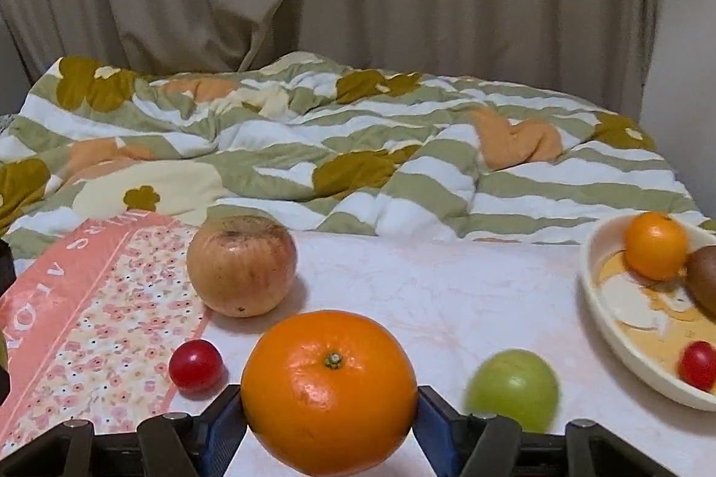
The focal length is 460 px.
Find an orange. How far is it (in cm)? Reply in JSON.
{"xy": [328, 383], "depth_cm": 11.6}
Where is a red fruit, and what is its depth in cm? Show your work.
Pixel: (196, 366)
Opposite edges: (179, 347), (212, 386)
Apparent span = √((212 − 179)² + (386 − 347)²) = 51 px
Physical span ≈ 3.0 cm
Distance from the camera = focal length × physical span / apparent span = 460 × 3.0 / 51 = 27.1 cm
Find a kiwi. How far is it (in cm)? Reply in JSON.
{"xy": [715, 283], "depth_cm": 25.3}
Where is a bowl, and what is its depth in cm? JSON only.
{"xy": [606, 240], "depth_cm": 31.0}
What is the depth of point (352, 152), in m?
0.840
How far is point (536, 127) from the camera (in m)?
0.836
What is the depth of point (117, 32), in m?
1.165
